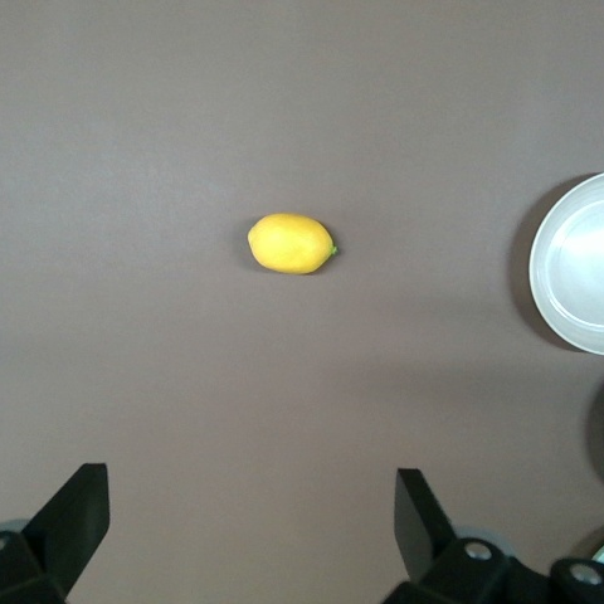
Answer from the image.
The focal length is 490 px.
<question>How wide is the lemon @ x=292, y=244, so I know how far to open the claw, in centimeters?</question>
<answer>6.0 centimeters</answer>
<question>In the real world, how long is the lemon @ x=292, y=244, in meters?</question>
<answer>0.086 meters</answer>
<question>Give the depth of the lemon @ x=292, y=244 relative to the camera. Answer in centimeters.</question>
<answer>49.3 centimeters</answer>
